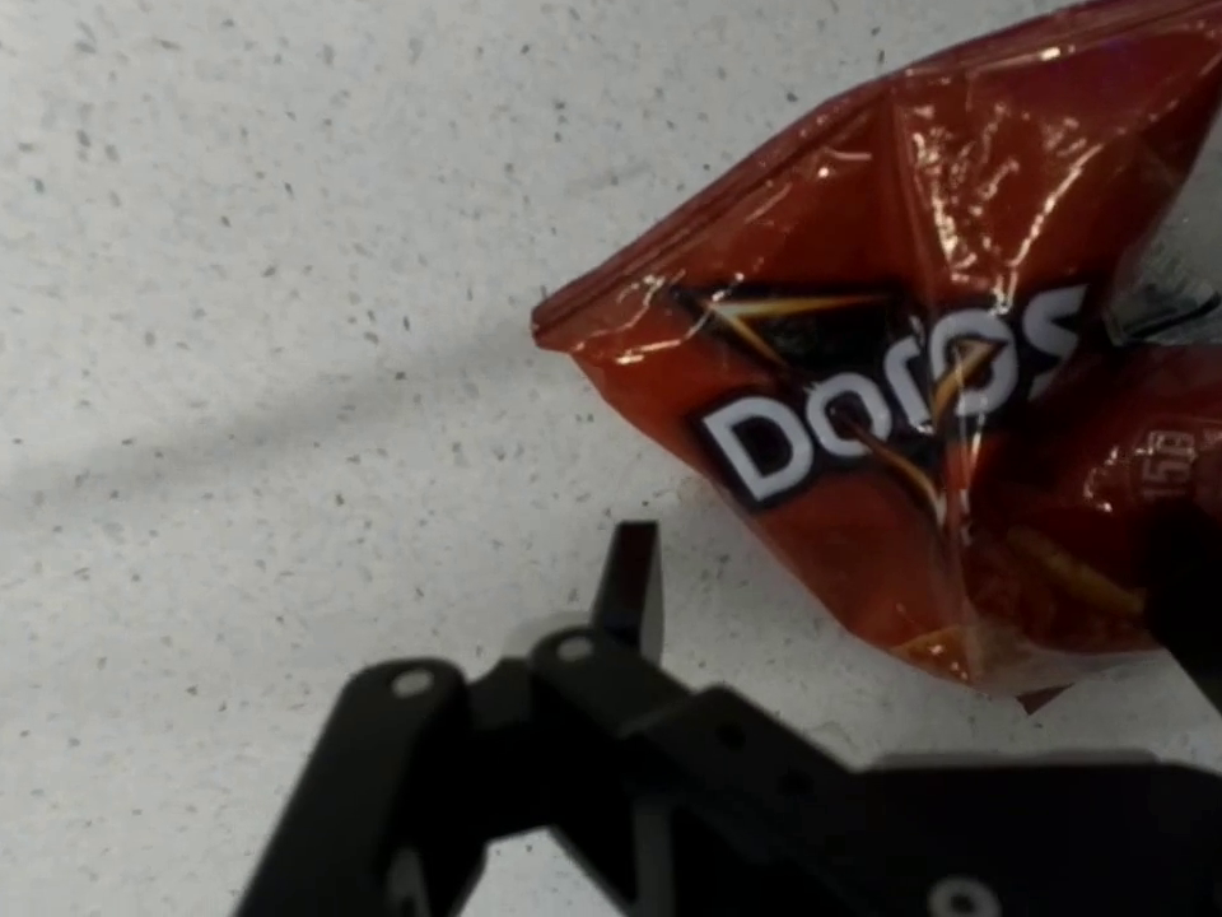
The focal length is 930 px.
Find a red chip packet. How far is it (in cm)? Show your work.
Position in the image: (839, 335)
Edges: (848, 93), (1147, 514)
Size in the image = sqrt((1147 - 848)^2 + (514 - 93)^2) = 516 px
Real size ≈ 8.0 cm
Distance from the camera = focal length * real size / size in the image = 930 * 8.0 / 516 = 14.4 cm
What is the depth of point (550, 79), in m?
0.174
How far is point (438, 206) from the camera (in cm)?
18.2
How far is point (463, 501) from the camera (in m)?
0.206
